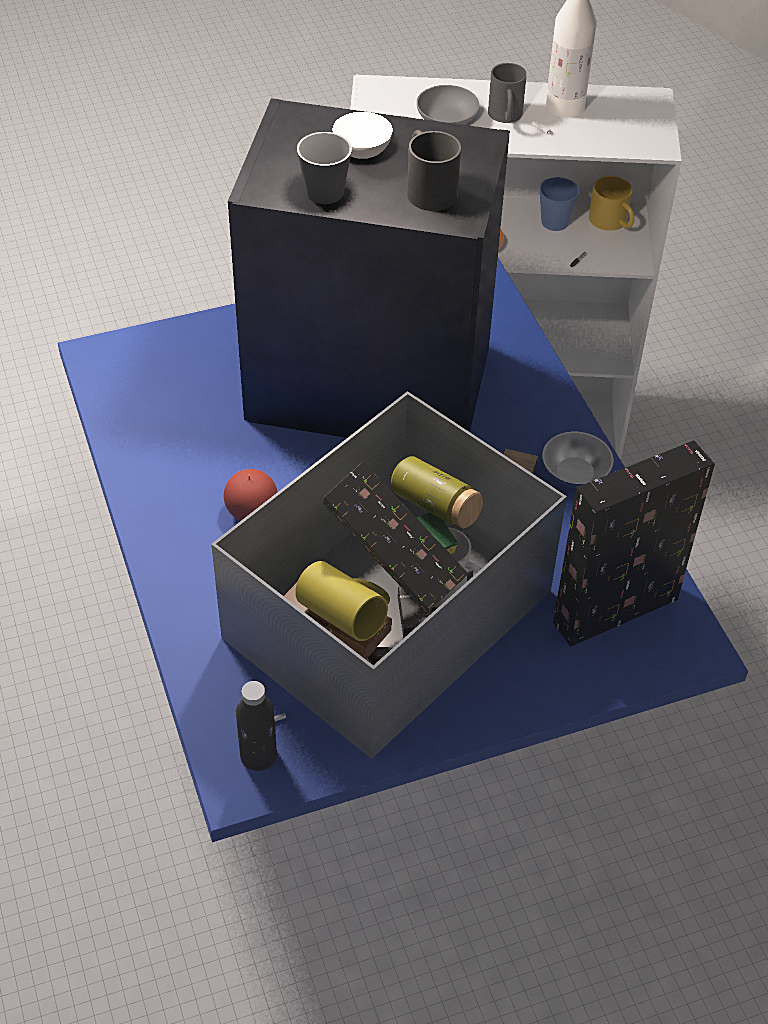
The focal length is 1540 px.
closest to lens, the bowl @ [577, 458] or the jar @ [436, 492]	jar
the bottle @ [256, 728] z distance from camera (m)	2.0
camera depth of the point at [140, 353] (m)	2.6
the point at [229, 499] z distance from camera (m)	2.4
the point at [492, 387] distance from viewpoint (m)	2.6
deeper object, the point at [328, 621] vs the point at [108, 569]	point at [108, 569]
